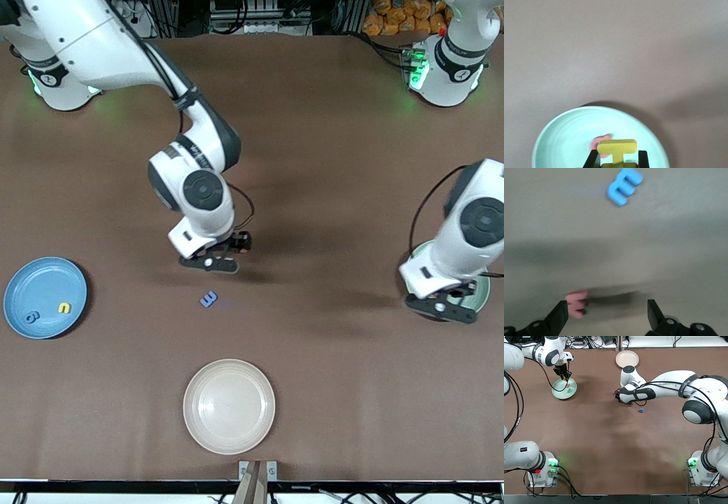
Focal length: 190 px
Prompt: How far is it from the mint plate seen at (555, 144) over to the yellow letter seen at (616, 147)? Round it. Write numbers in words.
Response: eighteen centimetres

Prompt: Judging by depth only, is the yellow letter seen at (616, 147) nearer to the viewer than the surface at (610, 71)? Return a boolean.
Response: true

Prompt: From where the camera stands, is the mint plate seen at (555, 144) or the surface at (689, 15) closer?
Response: the surface at (689, 15)

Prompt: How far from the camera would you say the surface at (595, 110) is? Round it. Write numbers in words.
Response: twenty-six centimetres

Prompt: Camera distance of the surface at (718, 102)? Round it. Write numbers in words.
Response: twenty-four centimetres

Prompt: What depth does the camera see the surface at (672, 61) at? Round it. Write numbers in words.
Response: twenty-five centimetres

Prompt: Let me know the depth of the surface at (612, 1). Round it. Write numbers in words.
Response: twenty-six centimetres

